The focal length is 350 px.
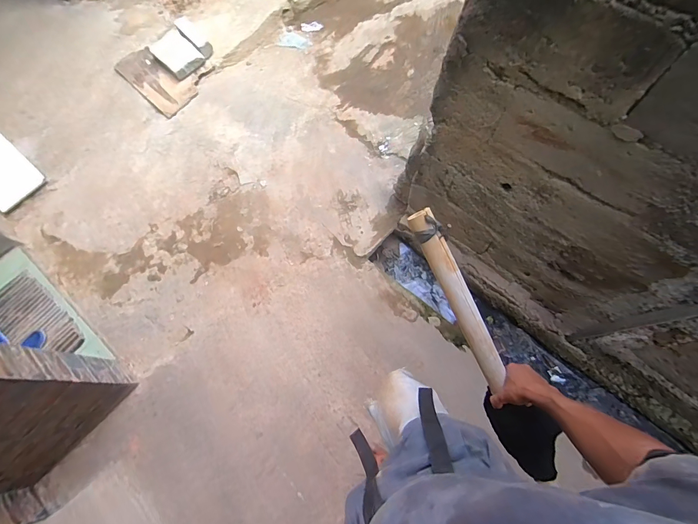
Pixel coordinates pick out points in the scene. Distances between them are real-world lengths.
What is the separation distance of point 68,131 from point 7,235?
677 mm

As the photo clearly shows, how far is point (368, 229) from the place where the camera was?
1664mm

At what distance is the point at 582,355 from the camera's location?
1.421 meters

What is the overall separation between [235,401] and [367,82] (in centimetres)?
183.0

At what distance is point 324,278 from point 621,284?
1096 mm

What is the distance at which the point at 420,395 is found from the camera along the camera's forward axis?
79.0cm

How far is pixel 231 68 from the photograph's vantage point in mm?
2091

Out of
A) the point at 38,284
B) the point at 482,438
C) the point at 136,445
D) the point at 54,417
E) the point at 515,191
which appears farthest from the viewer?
the point at 38,284

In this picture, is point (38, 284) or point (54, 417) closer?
point (54, 417)

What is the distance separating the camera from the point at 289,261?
164.7 centimetres

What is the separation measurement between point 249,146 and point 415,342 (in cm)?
132.8

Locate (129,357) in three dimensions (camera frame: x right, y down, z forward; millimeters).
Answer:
(-973, 421, 1527)

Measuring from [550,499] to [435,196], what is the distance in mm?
1179

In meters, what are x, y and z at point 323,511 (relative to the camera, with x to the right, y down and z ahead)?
(-0.093, 0.906, 1.254)

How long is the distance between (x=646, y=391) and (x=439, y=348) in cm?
79.9

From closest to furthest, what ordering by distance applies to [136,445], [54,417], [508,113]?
[508,113], [54,417], [136,445]

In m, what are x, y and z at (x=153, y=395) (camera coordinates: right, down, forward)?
(-0.814, 0.555, 1.436)

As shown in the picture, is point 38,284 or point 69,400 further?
point 38,284

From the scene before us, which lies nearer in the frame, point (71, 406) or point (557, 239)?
point (557, 239)

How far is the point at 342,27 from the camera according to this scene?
2187 millimetres

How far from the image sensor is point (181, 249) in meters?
1.713

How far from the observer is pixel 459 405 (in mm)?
1339

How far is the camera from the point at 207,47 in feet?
6.673
